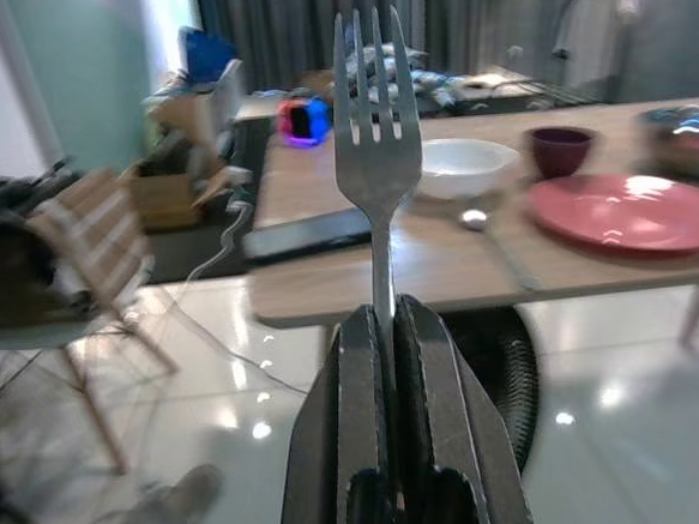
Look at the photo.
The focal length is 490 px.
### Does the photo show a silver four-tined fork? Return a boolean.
True

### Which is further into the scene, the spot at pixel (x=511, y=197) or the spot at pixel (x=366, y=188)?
The spot at pixel (x=511, y=197).

